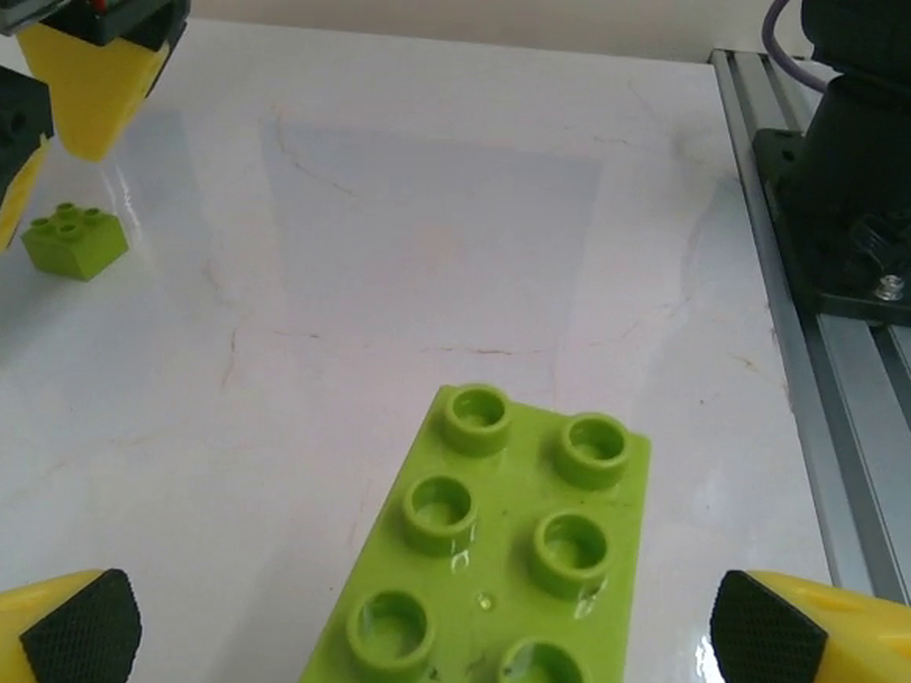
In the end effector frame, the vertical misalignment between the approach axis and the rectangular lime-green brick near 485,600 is 1.8 cm up.
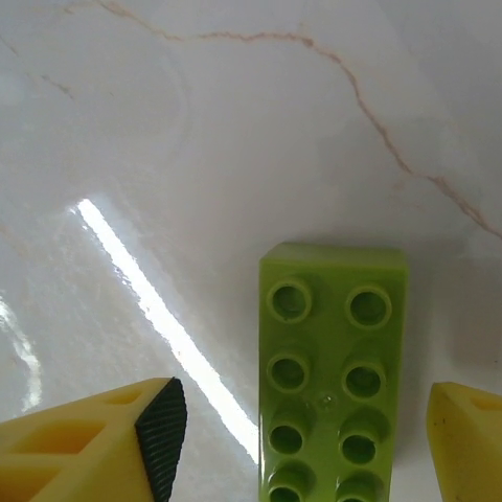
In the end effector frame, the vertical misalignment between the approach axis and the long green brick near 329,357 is 1.1 cm up.
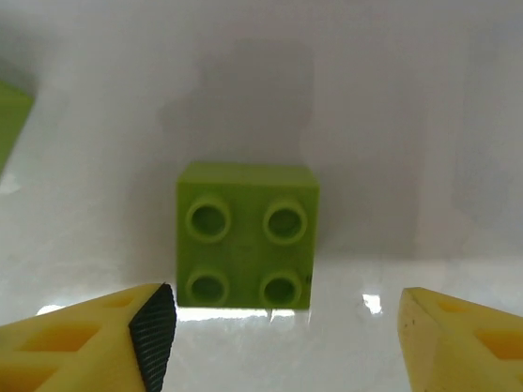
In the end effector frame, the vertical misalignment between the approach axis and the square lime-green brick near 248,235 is 2.3 cm up.
